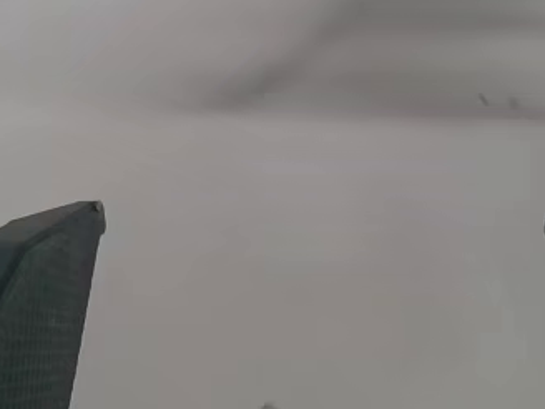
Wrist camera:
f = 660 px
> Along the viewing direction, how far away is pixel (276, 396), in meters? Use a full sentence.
From where the picture was taken, pixel (276, 396) is about 0.152 m away.
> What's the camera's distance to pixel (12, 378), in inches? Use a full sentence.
The camera sees pixel (12, 378) at a depth of 2.7 in.
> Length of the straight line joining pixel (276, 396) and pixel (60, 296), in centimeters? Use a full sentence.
The direct distance between pixel (276, 396) and pixel (60, 296) works out to 8.0 cm.
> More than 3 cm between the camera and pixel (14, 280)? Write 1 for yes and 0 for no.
1
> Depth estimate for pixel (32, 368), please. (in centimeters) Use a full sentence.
Looking through the camera, pixel (32, 368) is about 7.3 cm away.
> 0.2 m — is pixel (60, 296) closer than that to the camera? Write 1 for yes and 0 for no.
1
